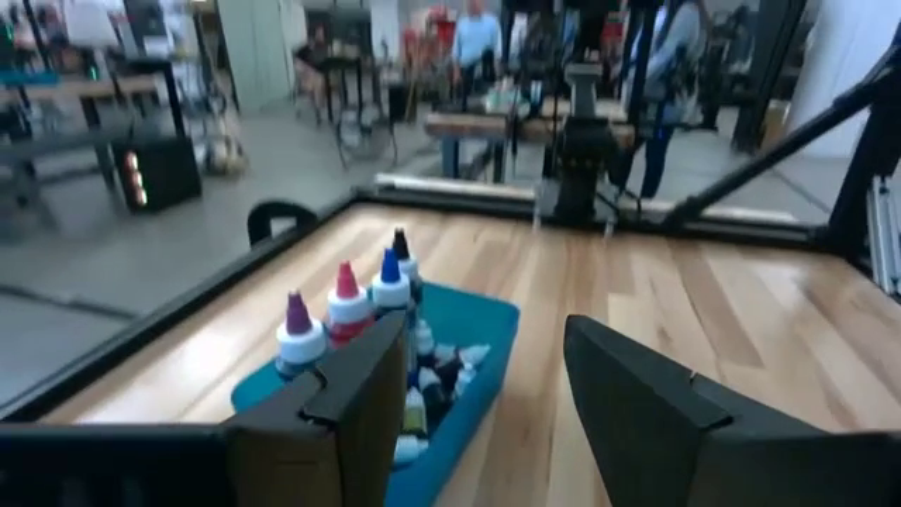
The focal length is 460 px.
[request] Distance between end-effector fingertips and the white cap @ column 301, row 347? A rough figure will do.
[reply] 18 centimetres
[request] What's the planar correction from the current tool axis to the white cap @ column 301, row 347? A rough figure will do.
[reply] 10 centimetres left, then 8 centimetres down
